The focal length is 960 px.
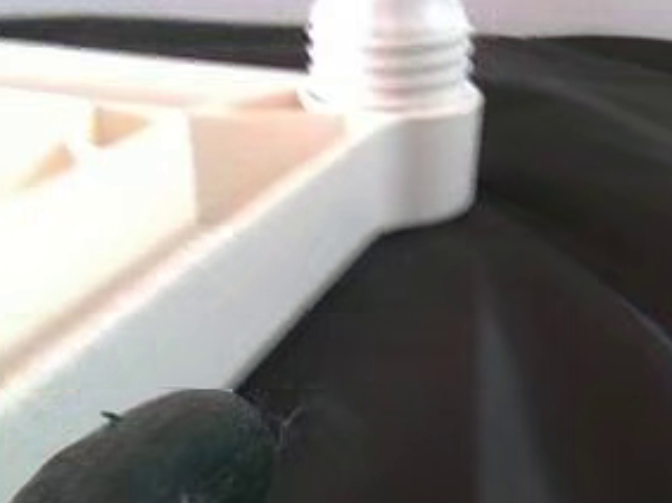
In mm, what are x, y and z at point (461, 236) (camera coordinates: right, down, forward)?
(38, -5, 288)

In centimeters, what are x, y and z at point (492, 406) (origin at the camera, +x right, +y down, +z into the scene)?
(3.3, 3.2, 19.5)

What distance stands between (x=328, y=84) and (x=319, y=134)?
0.025 m

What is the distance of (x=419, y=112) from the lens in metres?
0.281

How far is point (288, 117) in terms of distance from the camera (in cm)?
27.0

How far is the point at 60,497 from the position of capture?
0.073 meters

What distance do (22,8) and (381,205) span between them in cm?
31.2

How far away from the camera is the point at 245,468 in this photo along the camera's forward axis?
0.299 feet

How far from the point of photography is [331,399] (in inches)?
7.93

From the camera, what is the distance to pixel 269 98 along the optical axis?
0.939ft

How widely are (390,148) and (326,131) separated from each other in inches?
0.84

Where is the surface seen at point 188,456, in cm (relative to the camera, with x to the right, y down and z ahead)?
(-1.2, 1.8, 8.3)

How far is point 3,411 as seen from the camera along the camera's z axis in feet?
0.433

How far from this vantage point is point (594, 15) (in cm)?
49.1

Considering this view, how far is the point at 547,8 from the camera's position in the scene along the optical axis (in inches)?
19.39
